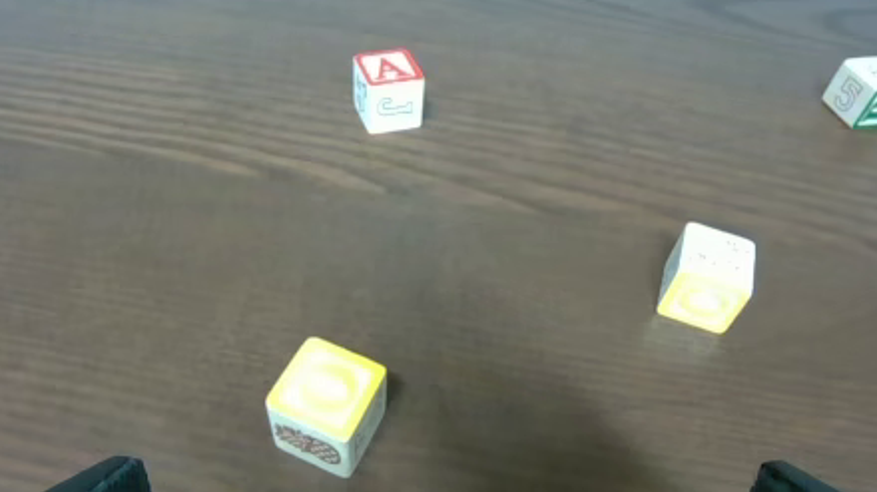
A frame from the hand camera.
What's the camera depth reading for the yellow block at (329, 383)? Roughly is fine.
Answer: 209 mm
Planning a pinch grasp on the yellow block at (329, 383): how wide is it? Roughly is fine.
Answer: 29 mm
